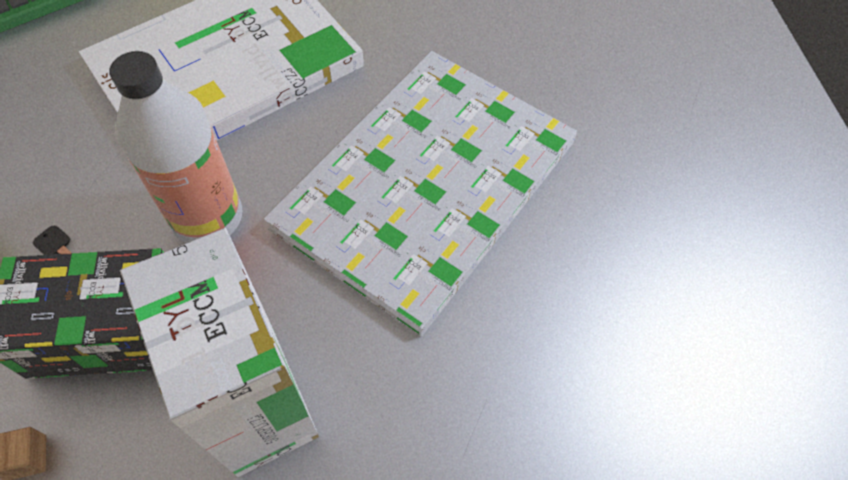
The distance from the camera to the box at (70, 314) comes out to 47.7 centimeters.
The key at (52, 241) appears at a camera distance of 57.4 centimeters.
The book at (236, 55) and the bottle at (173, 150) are 22.0 centimeters apart.
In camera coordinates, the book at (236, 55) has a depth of 65.6 centimeters.
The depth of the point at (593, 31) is 71.1 centimeters.
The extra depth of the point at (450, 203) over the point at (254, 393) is 20.9 centimeters.
